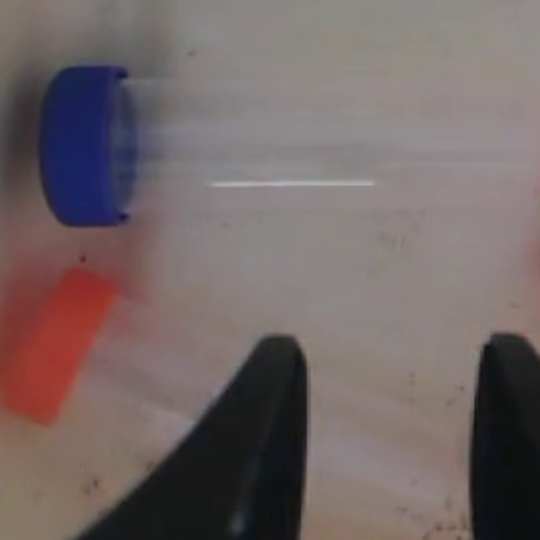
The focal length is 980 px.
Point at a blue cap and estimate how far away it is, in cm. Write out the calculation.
Position in the image: (88, 144)
Opposite edges: (87, 66), (87, 226)
Size in the image = 226 - 66 = 160 px
Actual size: about 3.3 cm
Depth = focal length * actual size / size in the image = 980 * 3.3 / 160 = 20.2 cm
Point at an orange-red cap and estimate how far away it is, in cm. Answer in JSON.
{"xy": [38, 373], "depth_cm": 21.7}
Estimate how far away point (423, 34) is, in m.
0.218
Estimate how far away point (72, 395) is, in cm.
23.8
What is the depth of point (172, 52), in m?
0.217
